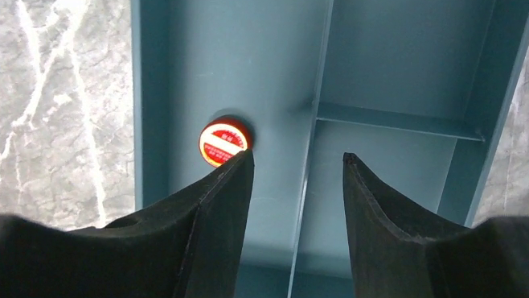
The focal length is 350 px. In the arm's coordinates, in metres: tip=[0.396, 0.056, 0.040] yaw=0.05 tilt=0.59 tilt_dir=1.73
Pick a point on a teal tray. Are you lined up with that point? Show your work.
Teal tray: at (339, 32)
Going straight down, the gripper lands at: (302, 135)
Offset right in the picture: about 0.018 m
Offset up in the picture: about 0.051 m
Picture right, in the arm's axes = (cos(yaw), sin(yaw)) = (cos(0.05), sin(0.05)) = (0.999, 0.050)
Picture up, in the arm's axes = (-sin(yaw), cos(yaw)) = (-0.050, 0.999)
Move = offset right * picture right + offset up * picture up = 0.018 * (0.999, 0.050) + 0.051 * (-0.050, 0.999) = (0.015, 0.052) m
Goal = tip + move = (0.396, 0.056) + (0.015, 0.052) = (0.411, 0.108) m
Length of the move = sqrt(0.015^2 + 0.052^2) = 0.054 m
Lined up (within 0.02 m)? 0.054 >= 0.02, so no
